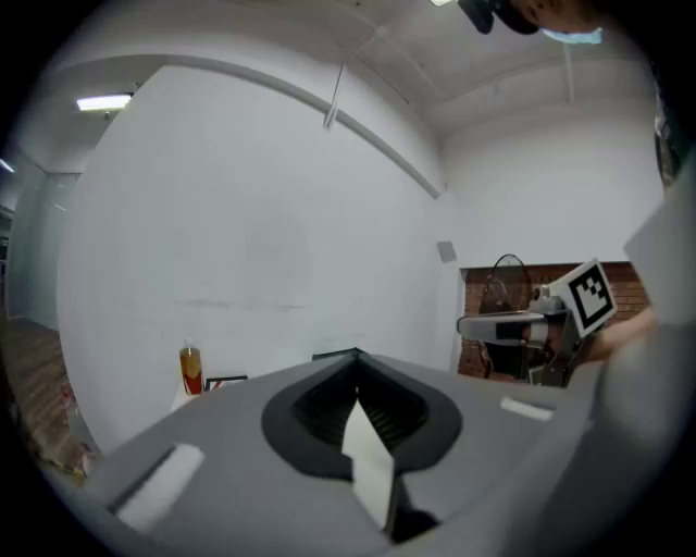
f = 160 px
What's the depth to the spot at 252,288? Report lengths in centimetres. approx. 53.6 cm
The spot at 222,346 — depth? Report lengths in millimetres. approx. 460 mm
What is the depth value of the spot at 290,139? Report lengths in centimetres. approx. 60.1 cm
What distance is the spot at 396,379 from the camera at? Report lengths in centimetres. approx. 6.9 cm
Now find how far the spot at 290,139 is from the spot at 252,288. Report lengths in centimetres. approx. 68.6 cm
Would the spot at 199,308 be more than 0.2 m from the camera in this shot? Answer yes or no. yes
